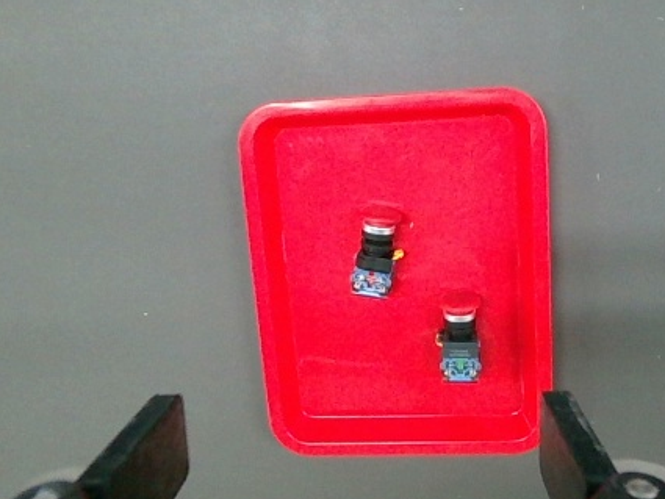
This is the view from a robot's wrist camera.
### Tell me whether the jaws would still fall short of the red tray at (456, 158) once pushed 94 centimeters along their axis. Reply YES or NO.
NO

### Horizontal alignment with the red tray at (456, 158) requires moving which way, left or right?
Right, no doubt.

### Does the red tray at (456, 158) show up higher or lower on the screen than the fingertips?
The red tray at (456, 158) is higher in the frame.

